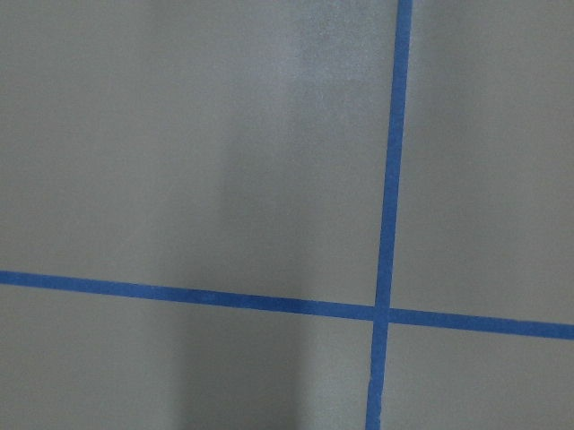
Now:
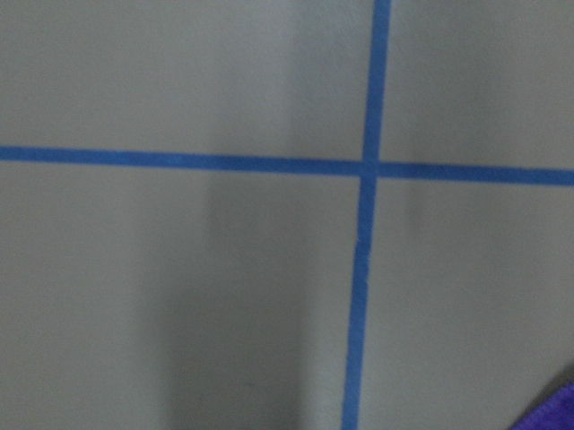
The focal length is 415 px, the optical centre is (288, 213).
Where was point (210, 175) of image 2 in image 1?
[239, 313]
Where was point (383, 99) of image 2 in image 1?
[396, 253]
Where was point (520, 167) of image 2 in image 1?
[518, 320]
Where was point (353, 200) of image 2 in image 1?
[368, 342]
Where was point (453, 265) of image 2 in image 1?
[458, 406]
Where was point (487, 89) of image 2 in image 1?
[488, 248]
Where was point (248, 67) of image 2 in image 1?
[277, 219]
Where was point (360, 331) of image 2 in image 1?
out of view
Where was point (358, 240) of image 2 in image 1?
[372, 379]
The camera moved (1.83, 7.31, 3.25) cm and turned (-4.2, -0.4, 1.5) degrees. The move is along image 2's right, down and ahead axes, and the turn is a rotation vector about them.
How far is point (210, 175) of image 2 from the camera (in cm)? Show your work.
Match in image 1: (239, 313)
Lens distortion: small
Without the rotation = (239, 313) rotated by (4.2, 0.4, -1.5) degrees = (245, 282)
Disparity in y = 282 - 175 = 107 px
Pixels from centre = 282 - 213 = 69 px
Depth = (focal length * move down - pixels from centre * move ahead) / disparity = (415 * 7.31 - 69 * 3.25) / 107 = (3033.65 - 224.25) / 107 = 2809.4 / 107 = 26.3 cm
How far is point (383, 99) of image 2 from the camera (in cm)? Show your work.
Match in image 1: (396, 253)
Lens distortion: small
Without the rotation = (396, 253) rotated by (4.2, 0.4, -1.5) degrees = (399, 220)
Disparity in y = 220 - 99 = 121 px
Pixels from centre = 220 - 213 = 7 px
Depth = (focal length * move down - pixels from centre * move ahead) / disparity = (415 * 7.31 - 7 * 3.25) / 121 = (3033.65 - 22.75) / 121 = 3010.9 / 121 = 24.9 cm
